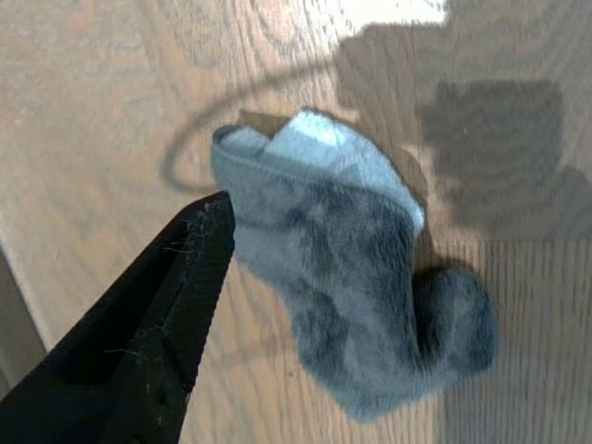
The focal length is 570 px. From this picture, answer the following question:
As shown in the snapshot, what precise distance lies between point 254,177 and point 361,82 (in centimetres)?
7.0

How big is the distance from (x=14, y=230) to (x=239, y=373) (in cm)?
15.2

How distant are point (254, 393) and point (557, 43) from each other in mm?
272

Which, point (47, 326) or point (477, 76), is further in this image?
point (47, 326)

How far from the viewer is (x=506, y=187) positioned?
0.27m

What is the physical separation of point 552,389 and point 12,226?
0.33 meters

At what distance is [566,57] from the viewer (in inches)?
9.36

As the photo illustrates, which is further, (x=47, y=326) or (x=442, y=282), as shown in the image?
(x=47, y=326)

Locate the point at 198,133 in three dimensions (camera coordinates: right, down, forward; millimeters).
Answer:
(-47, -44, 301)

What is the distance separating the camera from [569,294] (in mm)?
289

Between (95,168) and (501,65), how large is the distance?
213 mm

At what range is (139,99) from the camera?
0.30m

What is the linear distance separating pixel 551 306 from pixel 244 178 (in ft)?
0.59

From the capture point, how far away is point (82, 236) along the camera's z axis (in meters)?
0.35

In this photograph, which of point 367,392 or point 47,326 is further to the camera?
point 47,326

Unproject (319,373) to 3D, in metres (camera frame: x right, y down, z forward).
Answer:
(0.012, 0.070, 0.266)

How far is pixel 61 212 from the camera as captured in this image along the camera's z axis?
342mm

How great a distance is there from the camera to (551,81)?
24.4cm

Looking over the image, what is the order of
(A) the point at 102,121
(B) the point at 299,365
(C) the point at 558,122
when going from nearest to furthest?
(C) the point at 558,122 < (A) the point at 102,121 < (B) the point at 299,365

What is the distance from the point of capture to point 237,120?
0.960ft

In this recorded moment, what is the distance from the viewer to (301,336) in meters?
0.27

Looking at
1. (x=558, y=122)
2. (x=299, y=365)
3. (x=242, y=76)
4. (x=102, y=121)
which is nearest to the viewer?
(x=558, y=122)

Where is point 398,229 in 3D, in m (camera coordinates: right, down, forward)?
(0.042, 0.003, 0.227)
